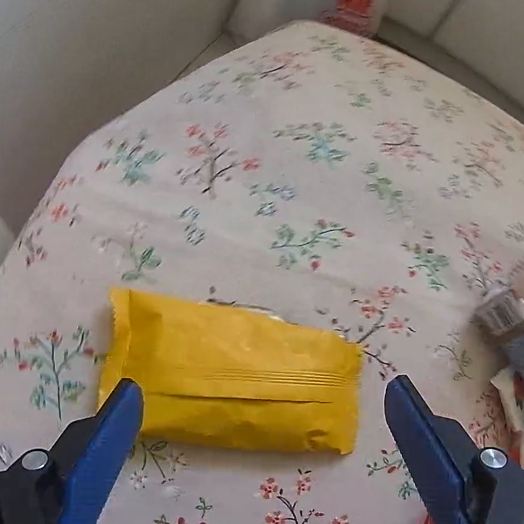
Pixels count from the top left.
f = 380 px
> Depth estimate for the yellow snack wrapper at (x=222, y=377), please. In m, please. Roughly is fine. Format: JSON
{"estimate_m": 0.16}
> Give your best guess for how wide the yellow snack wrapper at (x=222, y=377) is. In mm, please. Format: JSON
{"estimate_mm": 66}
